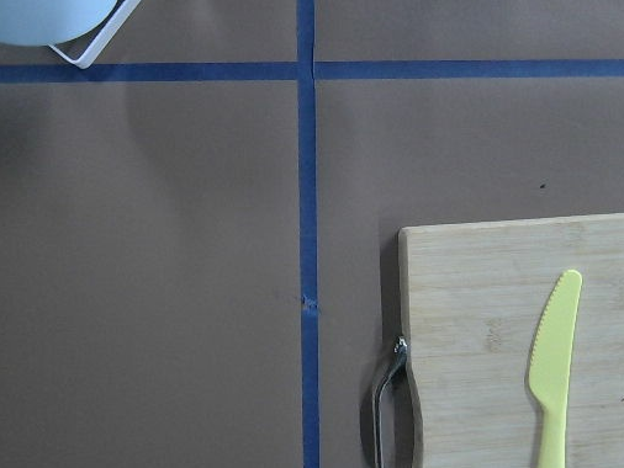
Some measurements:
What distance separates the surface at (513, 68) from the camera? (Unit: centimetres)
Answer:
33.3 centimetres.
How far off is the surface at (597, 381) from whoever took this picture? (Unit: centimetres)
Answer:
33.1 centimetres.
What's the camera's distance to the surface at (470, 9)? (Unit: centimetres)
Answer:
32.9 centimetres.
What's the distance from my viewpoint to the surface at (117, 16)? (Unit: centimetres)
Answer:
30.8 centimetres.
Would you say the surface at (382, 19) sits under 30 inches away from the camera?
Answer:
Yes.
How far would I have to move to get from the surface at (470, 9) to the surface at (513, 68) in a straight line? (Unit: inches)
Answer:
1.6 inches.
